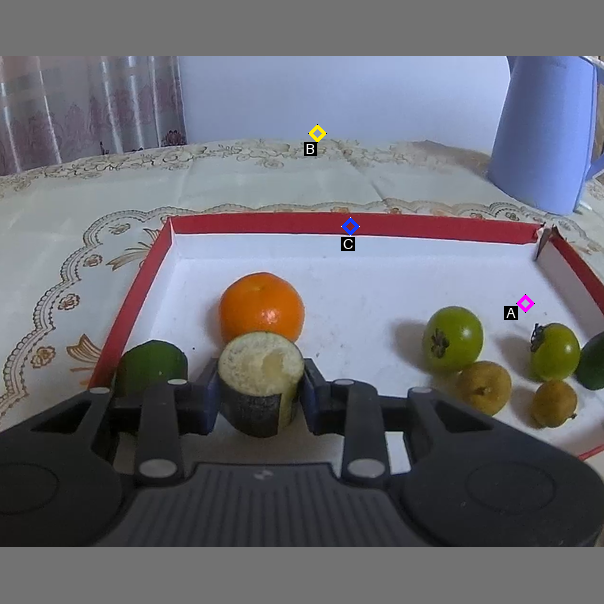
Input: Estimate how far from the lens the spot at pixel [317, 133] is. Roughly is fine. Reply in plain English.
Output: The spot at pixel [317, 133] has a depth from the camera of 1030 millimeters.
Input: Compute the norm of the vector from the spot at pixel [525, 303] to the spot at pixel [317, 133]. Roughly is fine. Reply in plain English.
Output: The straight-line distance between the spot at pixel [525, 303] and the spot at pixel [317, 133] is 964 millimeters.
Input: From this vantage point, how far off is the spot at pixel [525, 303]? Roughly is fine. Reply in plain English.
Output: The estimated depth of the spot at pixel [525, 303] from the camera is 232 millimeters.
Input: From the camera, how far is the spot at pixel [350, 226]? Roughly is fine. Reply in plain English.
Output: From where the picture was taken, the spot at pixel [350, 226] is about 249 millimeters away.
